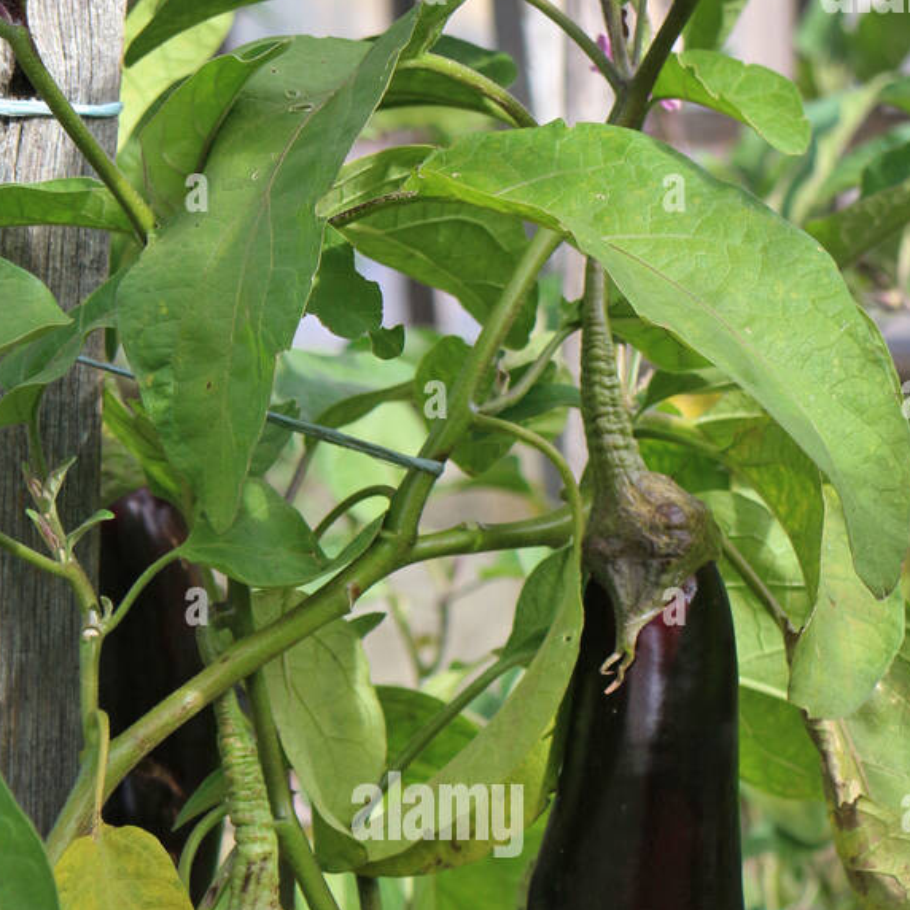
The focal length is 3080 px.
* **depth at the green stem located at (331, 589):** 89.5 centimeters
